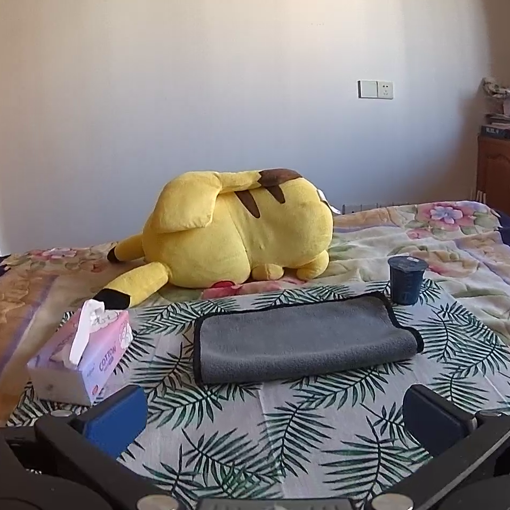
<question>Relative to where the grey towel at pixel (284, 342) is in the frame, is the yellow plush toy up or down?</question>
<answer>up</answer>
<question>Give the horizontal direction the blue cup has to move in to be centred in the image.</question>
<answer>left</answer>
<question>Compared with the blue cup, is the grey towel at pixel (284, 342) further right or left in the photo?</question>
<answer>left</answer>
